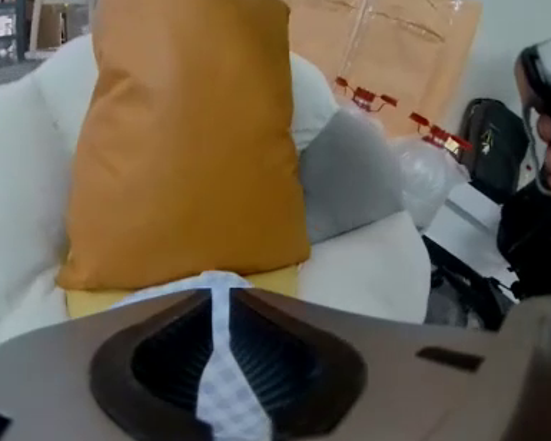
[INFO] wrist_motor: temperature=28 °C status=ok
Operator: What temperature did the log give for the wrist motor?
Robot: The log gave the wrist motor's temperature as 28 °C.
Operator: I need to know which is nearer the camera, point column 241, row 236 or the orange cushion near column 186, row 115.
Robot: orange cushion near column 186, row 115
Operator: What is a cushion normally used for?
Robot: Making a seat more comfortable
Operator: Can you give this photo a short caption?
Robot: A gripper holds a checked cloth in front of a white seat piled with cushions.
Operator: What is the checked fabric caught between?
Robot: Your gripper's dark fingers
